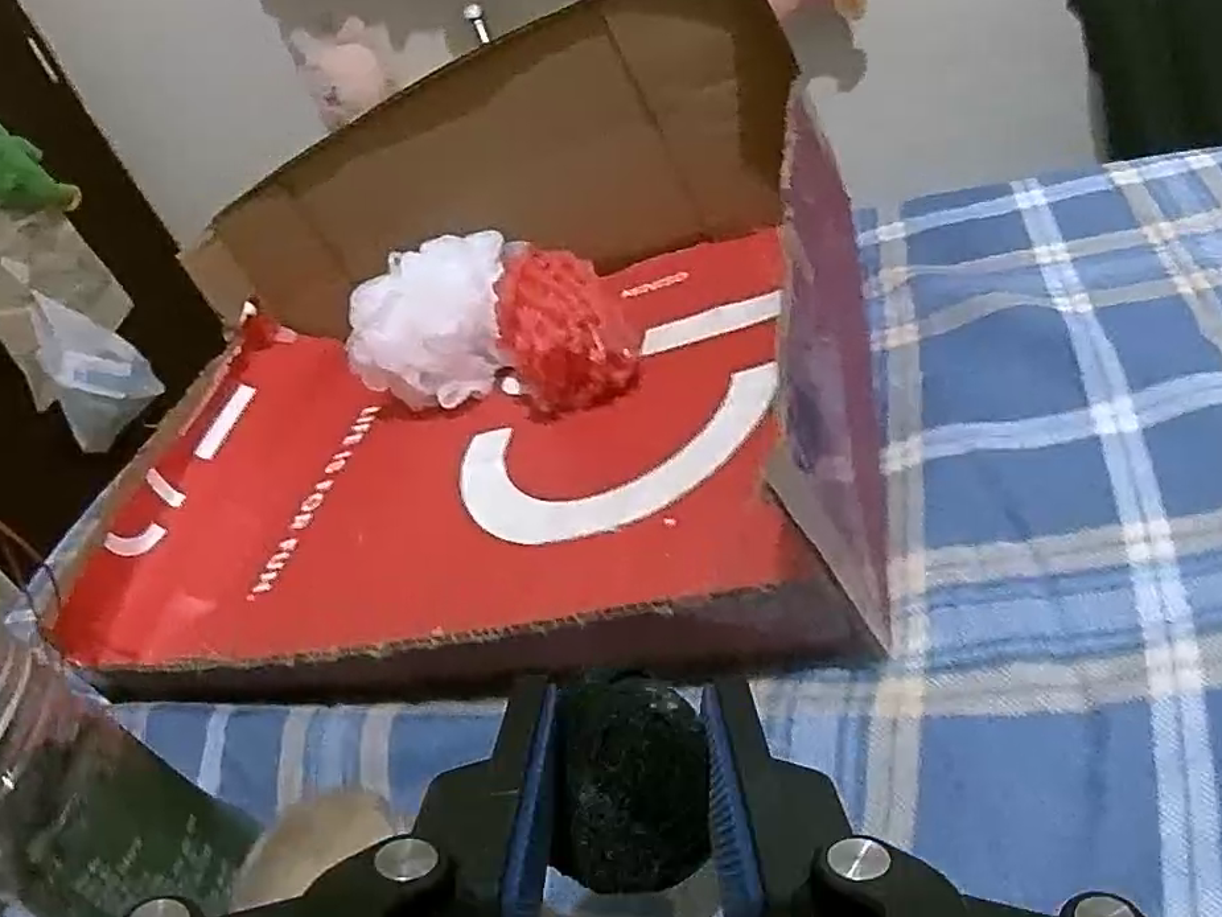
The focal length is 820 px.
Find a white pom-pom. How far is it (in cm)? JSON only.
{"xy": [428, 316], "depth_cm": 36.1}
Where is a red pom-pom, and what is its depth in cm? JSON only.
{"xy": [567, 340], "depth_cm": 30.6}
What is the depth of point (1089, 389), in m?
0.215
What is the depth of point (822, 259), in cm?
23.2
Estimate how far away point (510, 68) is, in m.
0.349
